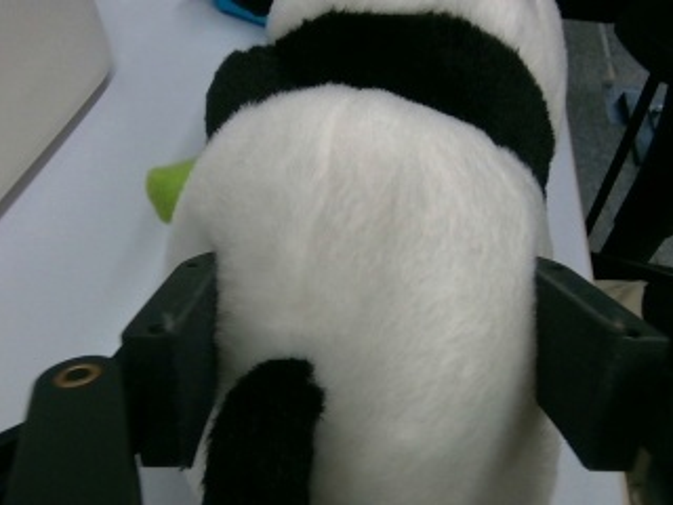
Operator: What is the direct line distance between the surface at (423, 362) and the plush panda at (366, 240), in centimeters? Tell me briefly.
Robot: The 3D distance between the surface at (423, 362) and the plush panda at (366, 240) comes to 2.2 centimeters.
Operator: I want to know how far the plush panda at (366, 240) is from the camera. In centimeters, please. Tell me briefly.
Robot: In this image, the depth of the plush panda at (366, 240) is roughly 7.7 centimeters.
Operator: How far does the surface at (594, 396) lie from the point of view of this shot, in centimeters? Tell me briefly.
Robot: In camera coordinates, the surface at (594, 396) has a depth of 7.0 centimeters.
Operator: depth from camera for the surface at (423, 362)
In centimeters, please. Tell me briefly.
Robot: Seen from the camera, the surface at (423, 362) lies at a depth of 7.4 centimeters.
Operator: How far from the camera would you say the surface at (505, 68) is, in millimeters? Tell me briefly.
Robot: The z-distance from the camera to the surface at (505, 68) is 120 millimeters.
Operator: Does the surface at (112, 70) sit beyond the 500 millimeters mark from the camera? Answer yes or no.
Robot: no
